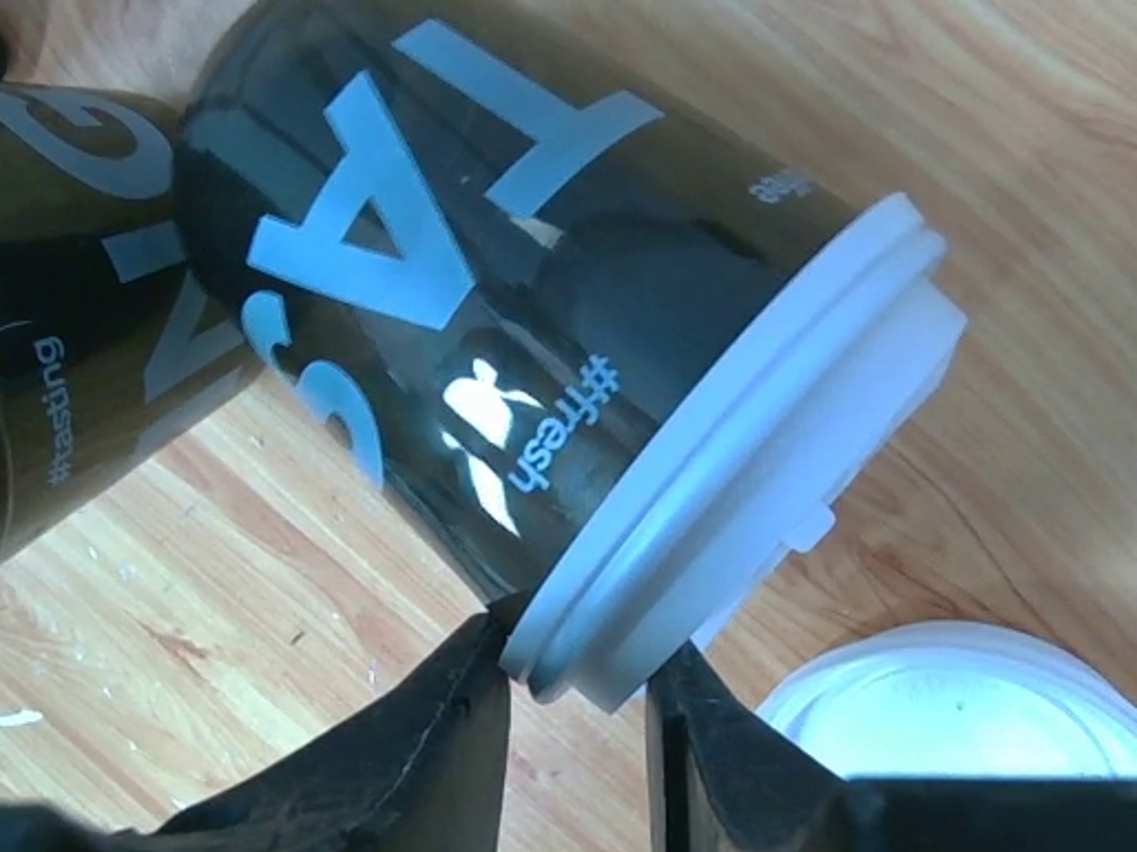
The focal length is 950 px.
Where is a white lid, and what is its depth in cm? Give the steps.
Position in the image: (945, 698)
Edges: (768, 700), (1127, 700)
Apparent size = 1127 - 768 = 359 px
Real size: about 6.9 cm
Distance from the camera = focal length * real size / apparent size = 950 * 6.9 / 359 = 18.3 cm
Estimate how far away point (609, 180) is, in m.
0.113
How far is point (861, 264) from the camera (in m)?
0.099
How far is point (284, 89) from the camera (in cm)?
13.2
